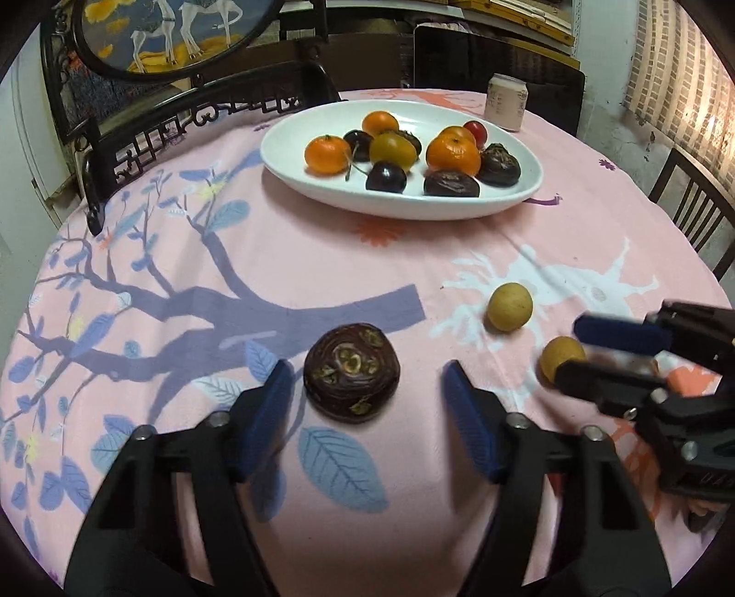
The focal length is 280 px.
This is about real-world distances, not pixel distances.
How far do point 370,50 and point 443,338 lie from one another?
1.145 m

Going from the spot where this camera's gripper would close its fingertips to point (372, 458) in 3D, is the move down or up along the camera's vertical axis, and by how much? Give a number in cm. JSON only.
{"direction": "down", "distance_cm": 3.2}

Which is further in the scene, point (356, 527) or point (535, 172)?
point (535, 172)

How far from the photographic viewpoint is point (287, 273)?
159mm

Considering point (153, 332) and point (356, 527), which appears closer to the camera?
point (356, 527)

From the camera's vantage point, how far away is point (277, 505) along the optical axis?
0.085 metres

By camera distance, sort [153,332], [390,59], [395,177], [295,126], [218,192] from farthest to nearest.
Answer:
[390,59]
[295,126]
[218,192]
[395,177]
[153,332]

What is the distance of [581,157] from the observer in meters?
0.308

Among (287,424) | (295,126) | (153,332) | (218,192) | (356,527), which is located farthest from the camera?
(295,126)

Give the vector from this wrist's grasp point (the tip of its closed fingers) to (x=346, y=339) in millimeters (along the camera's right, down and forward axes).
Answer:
(-8, -16, -20)

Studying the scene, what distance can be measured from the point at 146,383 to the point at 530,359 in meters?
0.205

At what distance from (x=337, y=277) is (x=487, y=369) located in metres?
0.094

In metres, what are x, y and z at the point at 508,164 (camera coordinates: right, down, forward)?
(0.119, -0.108, 0.200)

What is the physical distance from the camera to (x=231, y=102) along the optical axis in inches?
11.70

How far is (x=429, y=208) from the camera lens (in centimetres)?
15.3

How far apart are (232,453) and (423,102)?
549 mm

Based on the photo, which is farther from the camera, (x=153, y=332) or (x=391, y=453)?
(x=153, y=332)

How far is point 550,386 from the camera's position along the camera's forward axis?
0.379ft

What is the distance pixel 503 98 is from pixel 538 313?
1.192 feet

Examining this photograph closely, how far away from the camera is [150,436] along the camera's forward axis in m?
0.061

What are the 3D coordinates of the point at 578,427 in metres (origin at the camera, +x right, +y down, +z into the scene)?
(0.105, 0.068, 0.099)

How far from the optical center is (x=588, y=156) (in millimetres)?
311

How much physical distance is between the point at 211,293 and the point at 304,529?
0.132 meters

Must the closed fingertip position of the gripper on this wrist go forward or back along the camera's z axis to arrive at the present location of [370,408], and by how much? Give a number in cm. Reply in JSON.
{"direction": "back", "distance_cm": 3.0}

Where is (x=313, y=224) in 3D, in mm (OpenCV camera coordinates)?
(-37, -46, 187)

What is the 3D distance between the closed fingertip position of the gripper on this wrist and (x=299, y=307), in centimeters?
4.7

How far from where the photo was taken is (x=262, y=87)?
309 millimetres
